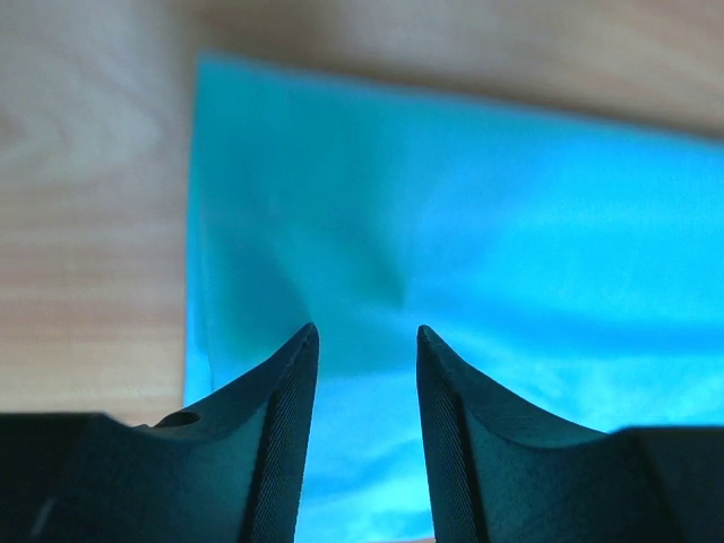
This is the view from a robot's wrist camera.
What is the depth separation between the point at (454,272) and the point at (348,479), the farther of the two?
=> The gap is 0.097 meters.
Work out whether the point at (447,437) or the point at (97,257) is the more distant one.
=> My answer is the point at (97,257).
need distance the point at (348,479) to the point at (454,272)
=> Around 0.163 meters, point to point.
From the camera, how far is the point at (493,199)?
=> About 0.147 meters from the camera.
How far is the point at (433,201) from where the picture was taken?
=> About 0.143 meters.
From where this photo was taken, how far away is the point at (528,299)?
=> Its depth is about 0.189 meters.
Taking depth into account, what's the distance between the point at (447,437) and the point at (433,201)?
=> I'd say 0.078 meters.
